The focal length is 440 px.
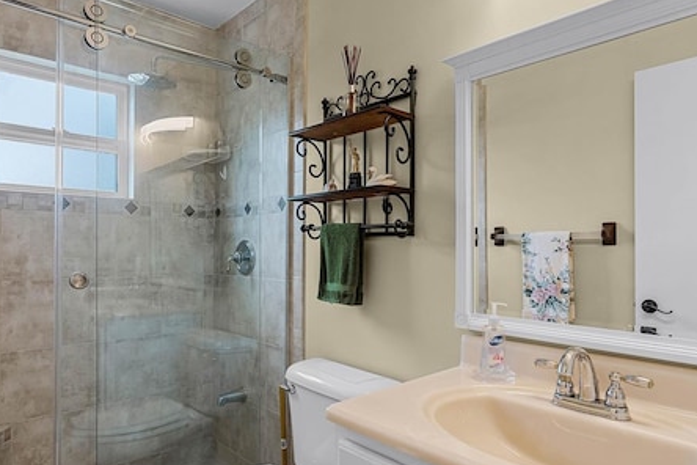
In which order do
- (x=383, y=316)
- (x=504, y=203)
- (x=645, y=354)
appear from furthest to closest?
(x=383, y=316) → (x=504, y=203) → (x=645, y=354)

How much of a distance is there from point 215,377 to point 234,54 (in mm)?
1383

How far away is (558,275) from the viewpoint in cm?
111

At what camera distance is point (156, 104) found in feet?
5.48

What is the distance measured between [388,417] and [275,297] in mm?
1174

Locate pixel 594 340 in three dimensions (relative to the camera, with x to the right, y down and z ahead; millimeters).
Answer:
(561, 249, 1029)

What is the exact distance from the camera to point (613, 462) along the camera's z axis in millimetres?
844

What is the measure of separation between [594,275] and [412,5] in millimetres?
1011

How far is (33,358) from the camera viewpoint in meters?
1.98

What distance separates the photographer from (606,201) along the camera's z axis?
1.04 meters

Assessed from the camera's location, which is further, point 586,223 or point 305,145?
point 305,145

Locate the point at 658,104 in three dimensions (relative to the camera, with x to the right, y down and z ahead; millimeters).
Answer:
(655, -269, 985)

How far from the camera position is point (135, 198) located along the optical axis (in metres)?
1.61

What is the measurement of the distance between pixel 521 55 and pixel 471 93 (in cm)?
15

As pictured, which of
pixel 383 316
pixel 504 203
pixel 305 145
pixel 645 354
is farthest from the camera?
pixel 305 145

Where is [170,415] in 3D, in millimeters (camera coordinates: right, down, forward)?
(-714, 731, 1705)

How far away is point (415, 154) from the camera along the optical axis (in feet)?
4.72

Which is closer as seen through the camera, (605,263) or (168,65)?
(605,263)

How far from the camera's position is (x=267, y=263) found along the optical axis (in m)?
1.96

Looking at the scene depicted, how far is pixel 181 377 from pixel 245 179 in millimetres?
871

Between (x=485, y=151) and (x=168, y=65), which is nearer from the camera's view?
(x=485, y=151)

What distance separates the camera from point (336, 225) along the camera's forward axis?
159cm

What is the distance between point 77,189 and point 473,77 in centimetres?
134
